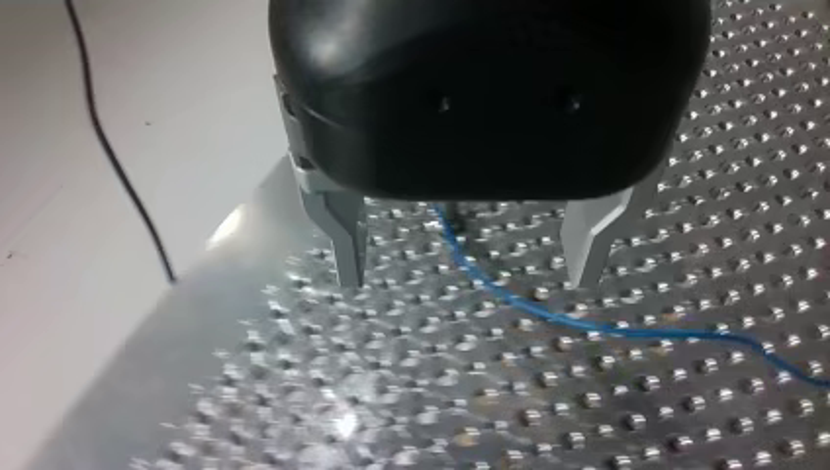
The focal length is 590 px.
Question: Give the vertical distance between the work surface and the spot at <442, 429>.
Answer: 0 mm.

